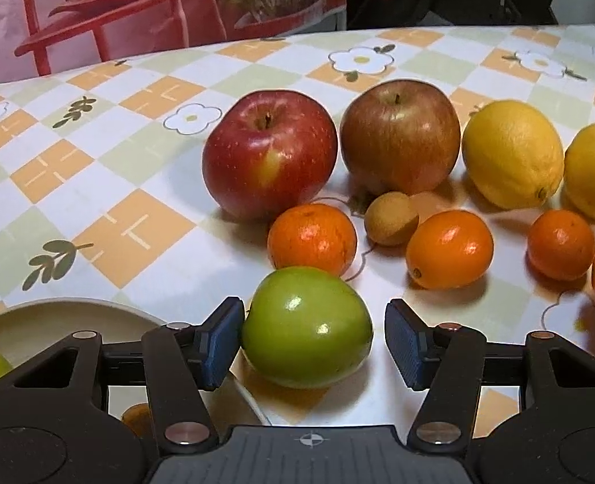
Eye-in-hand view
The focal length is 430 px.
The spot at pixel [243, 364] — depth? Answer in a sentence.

From where the picture was taken, the spot at pixel [243, 364] is about 17.4 cm away.

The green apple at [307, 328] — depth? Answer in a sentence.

From where the picture was taken, the green apple at [307, 328] is about 13.4 cm away.

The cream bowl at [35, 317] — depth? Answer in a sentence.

From where the picture was taken, the cream bowl at [35, 317] is about 16.3 cm away.

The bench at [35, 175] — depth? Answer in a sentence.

From where the picture was taken, the bench at [35, 175] is about 26.9 cm away.

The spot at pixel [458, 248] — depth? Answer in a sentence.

From where the picture was taken, the spot at pixel [458, 248] is about 17.3 cm away.

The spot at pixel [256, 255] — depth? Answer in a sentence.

From where the picture was taken, the spot at pixel [256, 255] is about 21.2 cm away.

